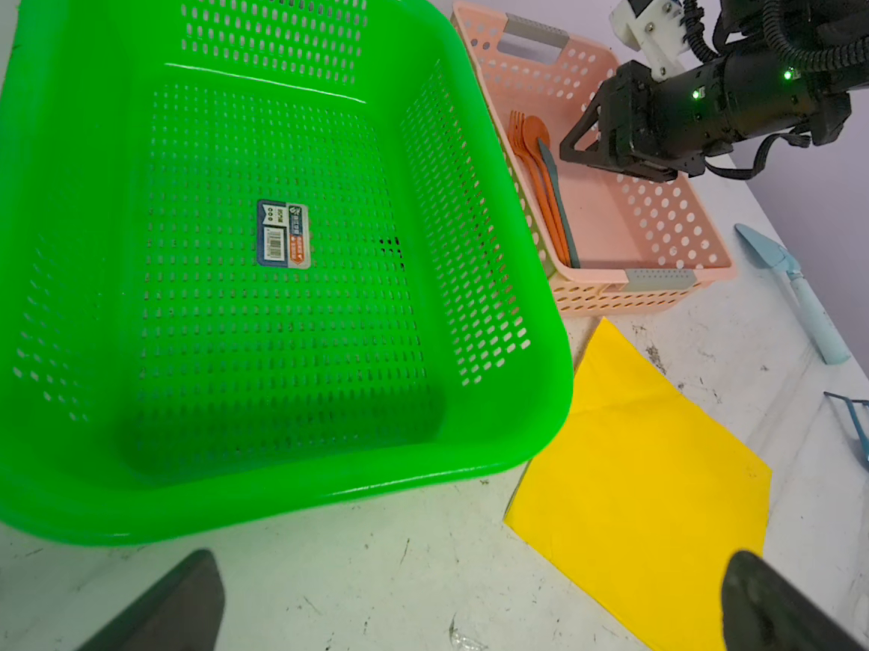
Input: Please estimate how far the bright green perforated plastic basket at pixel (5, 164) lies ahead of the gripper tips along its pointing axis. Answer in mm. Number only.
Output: 149
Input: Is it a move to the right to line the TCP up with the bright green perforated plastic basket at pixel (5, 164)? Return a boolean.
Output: false
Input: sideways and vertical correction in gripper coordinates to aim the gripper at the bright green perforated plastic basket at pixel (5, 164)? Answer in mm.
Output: left: 192; up: 40
